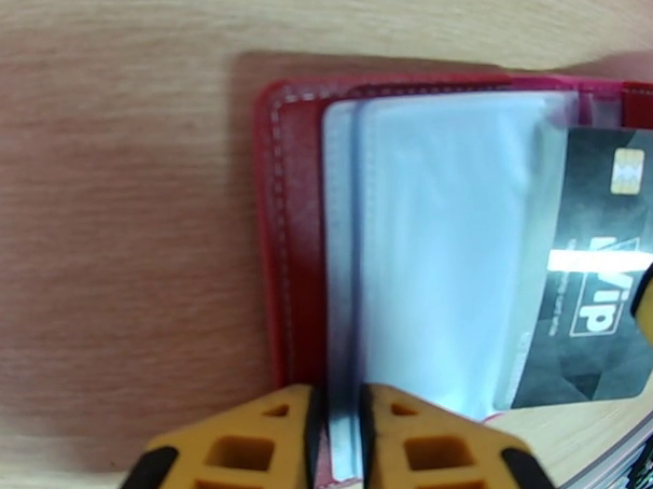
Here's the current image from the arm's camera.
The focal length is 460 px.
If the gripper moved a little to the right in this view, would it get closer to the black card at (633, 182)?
Yes.
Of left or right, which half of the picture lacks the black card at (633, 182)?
Left.
